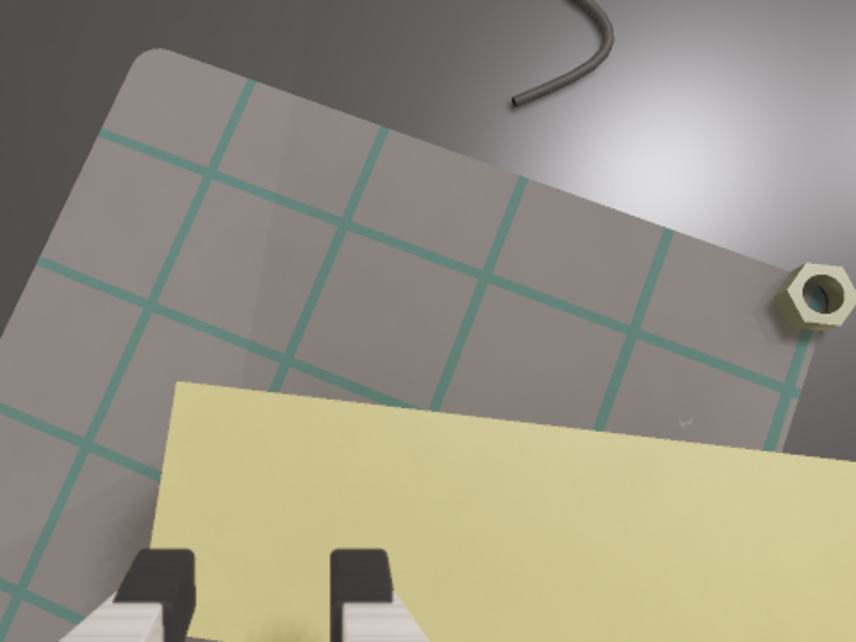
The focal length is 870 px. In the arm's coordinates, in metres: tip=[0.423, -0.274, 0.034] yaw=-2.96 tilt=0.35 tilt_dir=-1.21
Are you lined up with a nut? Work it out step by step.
Nut: pixel (835, 293)
Going straight down, the gripper lands at: (285, 563)
Error right in the picture ≈ 0.141 m
Error up in the picture ≈ 0.066 m
Picture right, in the arm's axes = (cos(yaw), sin(yaw)) = (cos(-2.96), sin(-2.96)) = (-0.984, -0.181)
Picture up, in the arm's axes = (-sin(yaw), cos(yaw)) = (0.181, -0.984)
Move = error right × picture right + error up × picture up = 0.141 × (-0.984, -0.181) + 0.066 × (0.181, -0.984) = (-0.127, -0.090) m
New position = tip + move = (0.423, -0.274) + (-0.127, -0.090) = (0.296, -0.364) m
Length of the move = √((-0.127)² + (-0.090)²) = 0.156 m
Lined up (within 0.02 m)? 0.156 ≥ 0.02, so no
